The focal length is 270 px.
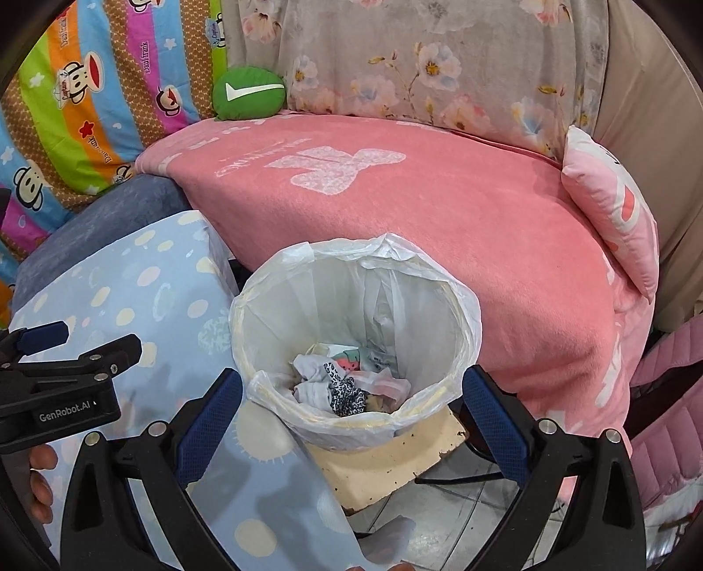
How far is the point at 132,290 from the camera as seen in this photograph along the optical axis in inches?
12.28

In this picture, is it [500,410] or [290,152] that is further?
[290,152]

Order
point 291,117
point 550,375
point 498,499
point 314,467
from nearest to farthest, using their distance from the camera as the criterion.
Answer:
1. point 314,467
2. point 550,375
3. point 498,499
4. point 291,117

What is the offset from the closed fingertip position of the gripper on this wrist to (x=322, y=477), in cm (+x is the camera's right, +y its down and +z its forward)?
(-3.0, 13.5, 8.4)

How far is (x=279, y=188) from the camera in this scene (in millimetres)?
427

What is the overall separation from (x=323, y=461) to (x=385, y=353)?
210mm

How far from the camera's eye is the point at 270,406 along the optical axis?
0.671 ft

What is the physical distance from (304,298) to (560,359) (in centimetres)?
36.2

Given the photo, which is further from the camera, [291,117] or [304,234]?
[291,117]

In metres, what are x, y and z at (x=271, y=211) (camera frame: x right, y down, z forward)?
(-0.140, -0.143, 0.435)

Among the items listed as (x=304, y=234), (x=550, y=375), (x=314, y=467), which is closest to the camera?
(x=314, y=467)

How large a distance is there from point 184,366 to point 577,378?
474 millimetres

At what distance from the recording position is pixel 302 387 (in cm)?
36.2

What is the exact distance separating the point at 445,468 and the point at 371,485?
0.58 m

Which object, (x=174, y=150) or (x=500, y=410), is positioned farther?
(x=174, y=150)

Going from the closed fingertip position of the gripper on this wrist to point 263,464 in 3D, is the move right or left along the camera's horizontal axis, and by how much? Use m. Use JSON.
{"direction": "left", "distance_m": 0.074}

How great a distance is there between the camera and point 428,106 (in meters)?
0.74

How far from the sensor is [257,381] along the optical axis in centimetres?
21.3

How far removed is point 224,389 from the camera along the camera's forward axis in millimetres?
92

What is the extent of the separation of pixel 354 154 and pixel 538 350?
518 millimetres

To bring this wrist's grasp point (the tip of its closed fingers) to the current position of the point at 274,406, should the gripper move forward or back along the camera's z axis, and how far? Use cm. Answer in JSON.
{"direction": "forward", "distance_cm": 7.4}

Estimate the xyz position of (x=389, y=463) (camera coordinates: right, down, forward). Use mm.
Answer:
(58, 276, 383)

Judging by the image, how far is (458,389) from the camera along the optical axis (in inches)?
8.52

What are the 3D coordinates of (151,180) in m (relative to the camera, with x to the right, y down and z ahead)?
(-0.678, -0.386, 0.668)

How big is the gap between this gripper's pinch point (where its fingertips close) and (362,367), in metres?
0.31

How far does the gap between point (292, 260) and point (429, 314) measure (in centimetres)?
18.3

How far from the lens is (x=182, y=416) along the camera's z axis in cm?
7.1
